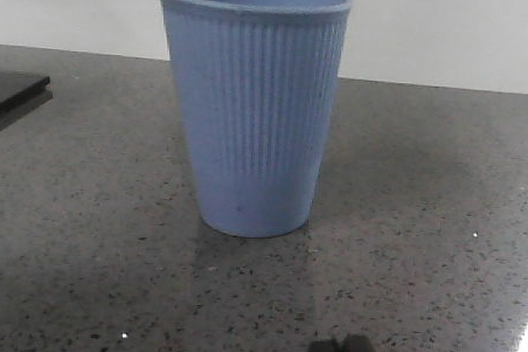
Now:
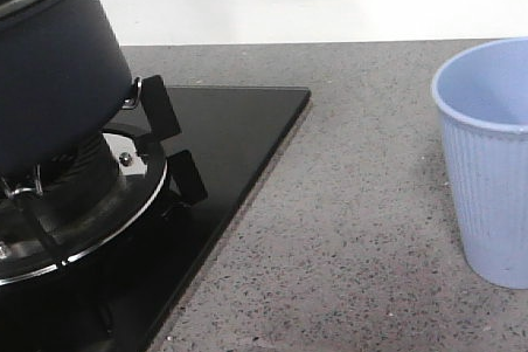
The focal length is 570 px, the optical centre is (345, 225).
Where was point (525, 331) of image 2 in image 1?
[252, 271]
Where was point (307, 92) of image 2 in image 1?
[45, 79]
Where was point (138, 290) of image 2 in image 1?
out of view
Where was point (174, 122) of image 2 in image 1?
out of view
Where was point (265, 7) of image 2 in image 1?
[11, 3]
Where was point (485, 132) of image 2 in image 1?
[204, 10]
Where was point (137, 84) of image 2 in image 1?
out of view
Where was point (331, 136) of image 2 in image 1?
[65, 116]
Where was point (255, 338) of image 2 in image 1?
out of view
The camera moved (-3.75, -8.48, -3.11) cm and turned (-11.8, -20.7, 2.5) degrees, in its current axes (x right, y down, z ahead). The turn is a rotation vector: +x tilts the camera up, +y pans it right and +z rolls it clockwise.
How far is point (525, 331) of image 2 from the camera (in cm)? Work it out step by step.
Same point in image 1: (252, 271)
Lens distortion: small
With the camera's turn undone = (252, 271) rotated by (11.8, 20.7, -2.5) degrees = (461, 151)
Parallax in y = 151 - 331 = -180 px
Pixels from centre = 151 - 225 = -74 px
Depth = (focal length * move down - pixels from centre * move ahead) / parallax = (570 * (-8.48) - (-74) * (-3.11)) / (-180) = (-4833.6 - 230.14) / (-180) = -5063.74 / (-180) = 28.1 cm
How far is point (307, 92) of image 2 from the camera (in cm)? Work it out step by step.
Same point in image 1: (45, 79)
Lens distortion: small
With the camera's turn undone = (45, 79) rotated by (11.8, 20.7, -2.5) degrees = (255, -22)
Parallax in y = -22 - 92 = -114 px
Pixels from centre = -22 - 225 = -247 px
Depth = (focal length * move down - pixels from centre * move ahead) / parallax = (570 * (-8.48) - (-247) * (-3.11)) / (-114) = (-4833.6 - 768.17) / (-114) = -5601.77 / (-114) = 49.1 cm
